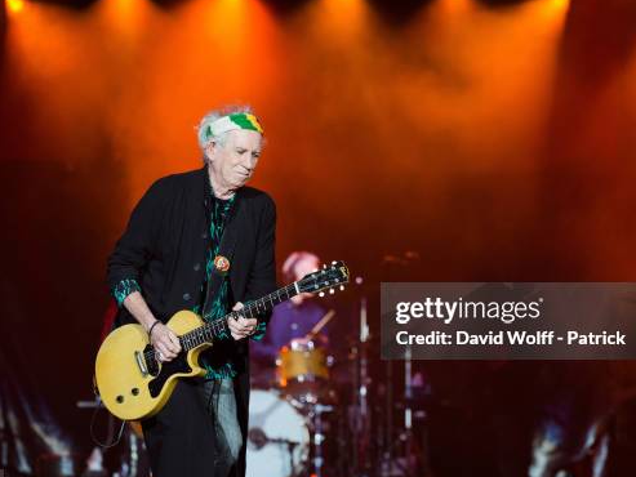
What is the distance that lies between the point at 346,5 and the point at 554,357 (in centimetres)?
529

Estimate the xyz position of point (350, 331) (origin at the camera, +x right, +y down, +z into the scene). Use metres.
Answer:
(0.29, 0.83, 18.78)

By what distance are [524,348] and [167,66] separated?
18.4 feet

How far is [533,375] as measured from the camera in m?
18.1

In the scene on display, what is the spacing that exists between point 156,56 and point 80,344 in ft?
8.38

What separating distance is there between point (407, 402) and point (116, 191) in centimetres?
312

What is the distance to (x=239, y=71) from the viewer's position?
1828 cm

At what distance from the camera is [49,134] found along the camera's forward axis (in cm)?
1810

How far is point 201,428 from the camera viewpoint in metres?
8.59

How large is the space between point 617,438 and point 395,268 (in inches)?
96.5

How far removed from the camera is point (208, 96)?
18244 mm

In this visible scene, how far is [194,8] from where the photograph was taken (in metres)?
18.2

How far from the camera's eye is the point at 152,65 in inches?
716

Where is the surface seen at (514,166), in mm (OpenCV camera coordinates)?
(1700, -621, 18427)

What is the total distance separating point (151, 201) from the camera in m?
9.07

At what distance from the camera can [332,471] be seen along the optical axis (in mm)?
17833

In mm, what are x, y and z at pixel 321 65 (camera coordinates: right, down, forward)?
(33, -1488, 18216)

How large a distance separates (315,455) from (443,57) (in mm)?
3542
